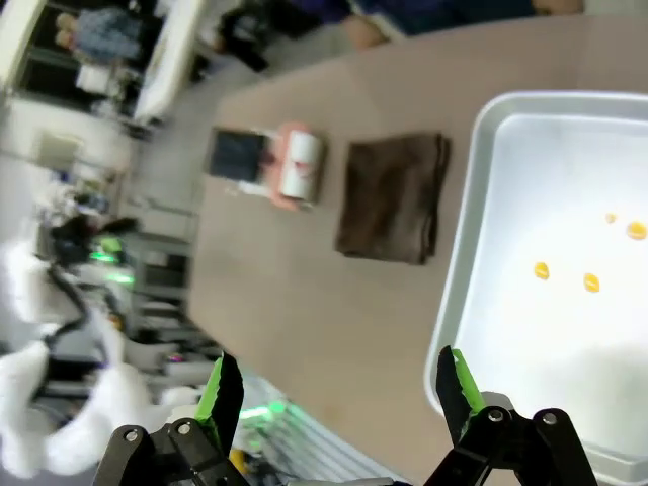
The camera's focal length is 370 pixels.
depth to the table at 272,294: 658 millimetres
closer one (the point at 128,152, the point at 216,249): The point at 216,249
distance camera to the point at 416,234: 423 millimetres
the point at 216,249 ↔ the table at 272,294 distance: 258 millimetres
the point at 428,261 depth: 431 millimetres
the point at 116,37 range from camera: 2517 millimetres
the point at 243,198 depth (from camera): 771 millimetres
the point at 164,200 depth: 3589 millimetres
